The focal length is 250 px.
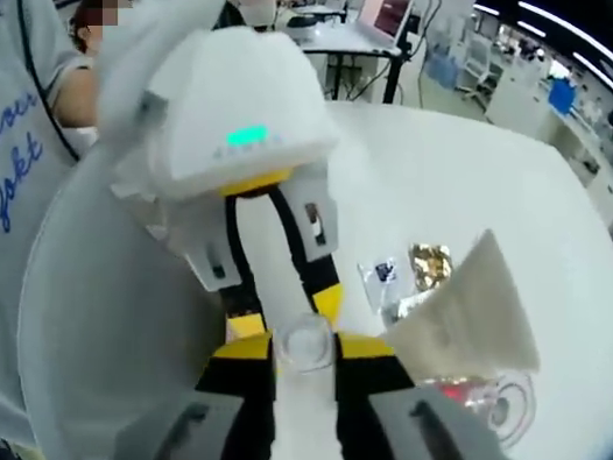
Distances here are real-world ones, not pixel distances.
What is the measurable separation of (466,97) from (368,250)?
3469 mm

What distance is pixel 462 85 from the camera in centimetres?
241.4

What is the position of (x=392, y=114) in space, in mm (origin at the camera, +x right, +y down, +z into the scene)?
(193, -259, 484)

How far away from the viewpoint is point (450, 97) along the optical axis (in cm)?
234.7

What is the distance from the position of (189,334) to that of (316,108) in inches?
10.71

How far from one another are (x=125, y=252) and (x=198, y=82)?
228 mm

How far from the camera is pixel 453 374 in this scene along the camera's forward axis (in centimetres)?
9.0

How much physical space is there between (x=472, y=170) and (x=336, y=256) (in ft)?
1.131

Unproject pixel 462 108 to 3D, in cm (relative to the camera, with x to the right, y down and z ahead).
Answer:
(182.1, -140.8, 218.2)

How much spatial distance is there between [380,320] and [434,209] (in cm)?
19.2

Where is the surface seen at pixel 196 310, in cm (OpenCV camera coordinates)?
(-13.4, 9.9, 26.6)

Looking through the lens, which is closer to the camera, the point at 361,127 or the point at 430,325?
the point at 430,325

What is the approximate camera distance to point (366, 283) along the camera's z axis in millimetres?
262

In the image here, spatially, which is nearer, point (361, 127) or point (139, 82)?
point (139, 82)

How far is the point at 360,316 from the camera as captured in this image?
242 millimetres

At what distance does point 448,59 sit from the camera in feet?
7.597

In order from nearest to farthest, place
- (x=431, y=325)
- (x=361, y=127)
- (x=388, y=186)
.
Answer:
(x=431, y=325) < (x=388, y=186) < (x=361, y=127)

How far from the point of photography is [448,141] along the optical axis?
1.451ft

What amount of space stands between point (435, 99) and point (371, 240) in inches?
109.79

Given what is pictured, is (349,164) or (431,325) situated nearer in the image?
(431,325)

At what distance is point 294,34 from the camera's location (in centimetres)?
49.4

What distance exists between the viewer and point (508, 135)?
51.8 centimetres

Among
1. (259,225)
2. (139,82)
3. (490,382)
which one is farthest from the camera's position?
(259,225)
